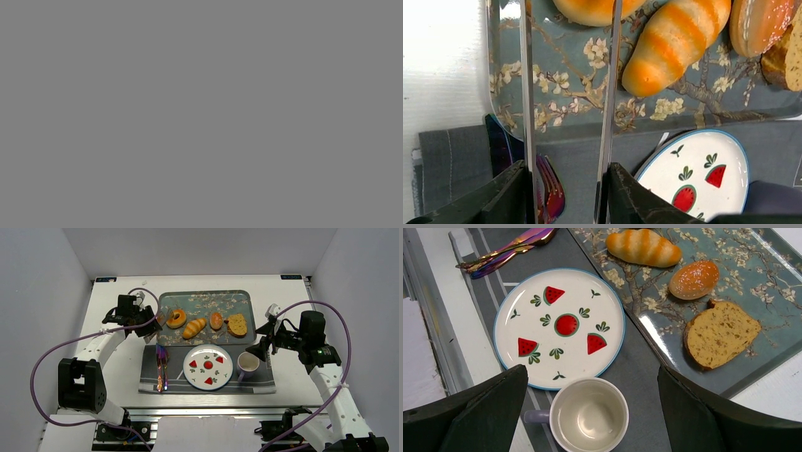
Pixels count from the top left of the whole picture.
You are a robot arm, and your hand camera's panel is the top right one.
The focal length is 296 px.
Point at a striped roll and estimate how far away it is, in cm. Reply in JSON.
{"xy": [674, 38], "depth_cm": 24.5}
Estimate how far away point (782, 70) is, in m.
0.34
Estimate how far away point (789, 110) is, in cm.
40.6
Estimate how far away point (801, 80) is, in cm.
36.6
